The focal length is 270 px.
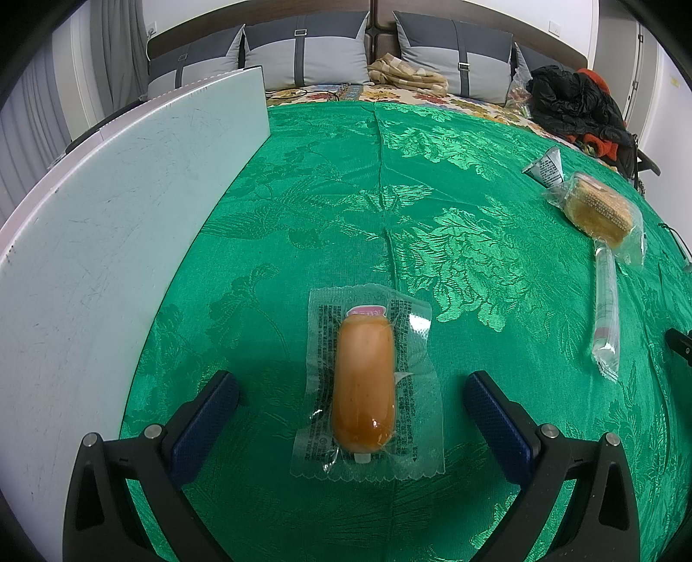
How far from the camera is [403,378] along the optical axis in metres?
0.113

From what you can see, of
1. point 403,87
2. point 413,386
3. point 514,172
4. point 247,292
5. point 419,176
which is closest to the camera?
point 413,386

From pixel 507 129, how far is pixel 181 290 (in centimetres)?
54.3

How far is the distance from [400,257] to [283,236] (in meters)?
0.077

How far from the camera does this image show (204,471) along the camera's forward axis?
8.6cm

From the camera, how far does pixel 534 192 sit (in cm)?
21.9

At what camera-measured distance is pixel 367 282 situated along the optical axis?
0.475 ft

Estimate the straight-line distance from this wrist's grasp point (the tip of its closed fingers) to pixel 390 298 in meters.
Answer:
0.041

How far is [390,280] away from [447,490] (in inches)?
4.32

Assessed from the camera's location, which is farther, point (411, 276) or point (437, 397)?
point (411, 276)

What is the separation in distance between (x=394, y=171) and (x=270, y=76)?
3.442ft

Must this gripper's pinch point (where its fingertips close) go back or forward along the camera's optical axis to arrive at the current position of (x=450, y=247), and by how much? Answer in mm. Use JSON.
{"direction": "forward", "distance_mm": 32}

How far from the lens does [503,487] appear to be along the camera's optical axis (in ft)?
0.261

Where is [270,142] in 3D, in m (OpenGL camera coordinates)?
(-0.095, 0.187, -0.274)

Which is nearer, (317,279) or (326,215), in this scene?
(317,279)

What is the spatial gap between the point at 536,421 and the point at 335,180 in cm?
22.2

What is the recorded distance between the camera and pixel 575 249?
16.8 cm

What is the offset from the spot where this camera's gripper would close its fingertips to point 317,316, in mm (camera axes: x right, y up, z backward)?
(-16, 25, -2)

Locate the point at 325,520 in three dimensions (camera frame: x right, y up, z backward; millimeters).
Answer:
(-9, -87, -77)

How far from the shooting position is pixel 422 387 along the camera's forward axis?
110mm

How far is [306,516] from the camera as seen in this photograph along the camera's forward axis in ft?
0.255

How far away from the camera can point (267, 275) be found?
0.488 feet

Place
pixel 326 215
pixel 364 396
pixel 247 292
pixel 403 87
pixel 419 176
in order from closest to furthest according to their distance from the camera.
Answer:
1. pixel 364 396
2. pixel 247 292
3. pixel 326 215
4. pixel 419 176
5. pixel 403 87

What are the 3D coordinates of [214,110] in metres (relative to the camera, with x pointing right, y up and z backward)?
(-0.109, 0.151, -0.155)

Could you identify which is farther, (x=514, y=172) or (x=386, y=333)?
(x=514, y=172)

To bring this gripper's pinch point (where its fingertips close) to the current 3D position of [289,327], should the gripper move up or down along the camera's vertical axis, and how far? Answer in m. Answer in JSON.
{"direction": "up", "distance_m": 0.020}

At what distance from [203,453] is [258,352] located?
57 mm
